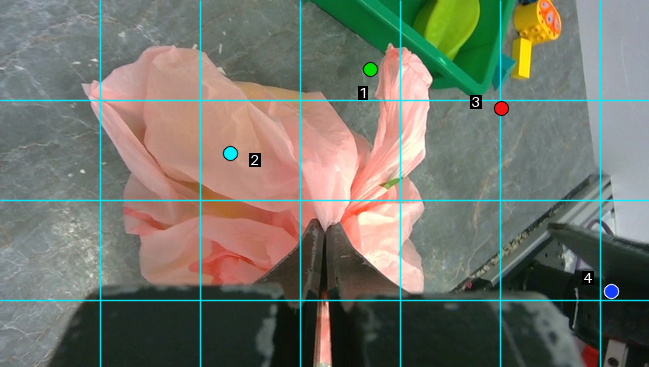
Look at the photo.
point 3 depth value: 45 cm
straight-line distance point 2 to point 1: 21 cm
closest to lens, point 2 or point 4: Point 2
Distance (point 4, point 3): 29 cm
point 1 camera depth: 34 cm
